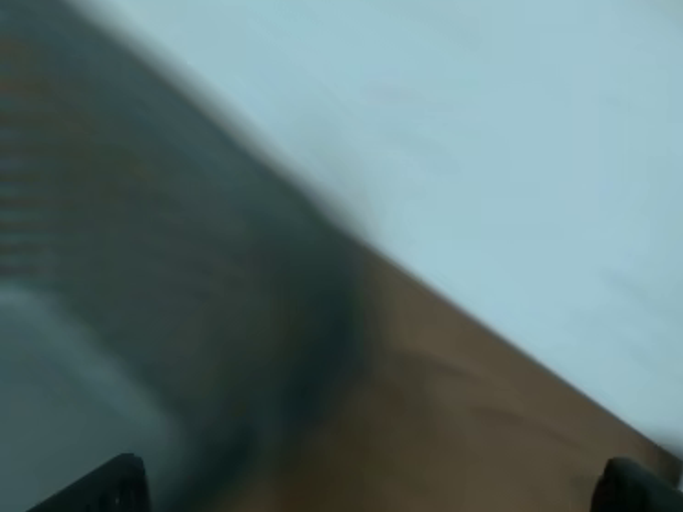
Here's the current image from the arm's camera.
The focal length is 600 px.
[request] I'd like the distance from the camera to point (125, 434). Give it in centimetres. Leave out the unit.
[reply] 42.3
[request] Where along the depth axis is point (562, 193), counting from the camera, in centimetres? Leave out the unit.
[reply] 50.1
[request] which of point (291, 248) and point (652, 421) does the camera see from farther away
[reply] point (652, 421)
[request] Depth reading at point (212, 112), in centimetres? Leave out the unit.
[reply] 29.0
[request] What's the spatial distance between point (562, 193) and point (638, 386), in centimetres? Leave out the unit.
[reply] 22.7
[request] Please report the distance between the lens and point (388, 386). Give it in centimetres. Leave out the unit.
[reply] 55.6
